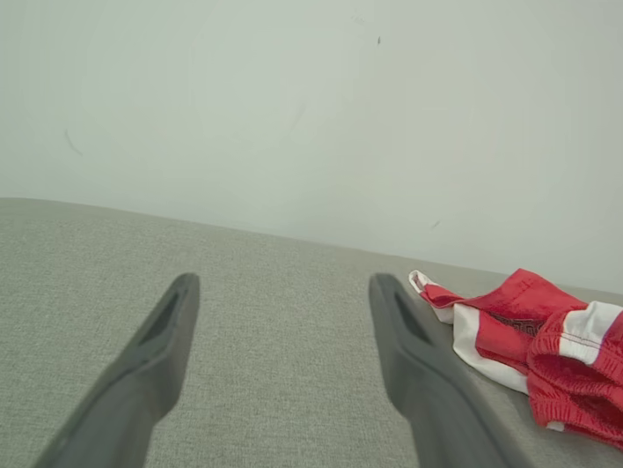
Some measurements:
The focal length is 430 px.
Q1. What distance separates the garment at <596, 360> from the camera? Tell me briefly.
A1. I'd say 11.6 inches.

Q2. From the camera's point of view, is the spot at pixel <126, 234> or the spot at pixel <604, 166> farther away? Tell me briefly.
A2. The spot at pixel <604, 166> is more distant.

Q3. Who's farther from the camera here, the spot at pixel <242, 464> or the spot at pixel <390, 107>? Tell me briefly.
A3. the spot at pixel <390, 107>

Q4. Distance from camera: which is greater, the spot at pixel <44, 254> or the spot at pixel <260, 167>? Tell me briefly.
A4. The spot at pixel <260, 167> is further.

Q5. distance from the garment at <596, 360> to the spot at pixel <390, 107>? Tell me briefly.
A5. About 16.7 inches.

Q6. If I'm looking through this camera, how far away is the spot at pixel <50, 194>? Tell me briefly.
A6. Close to 23.6 inches.

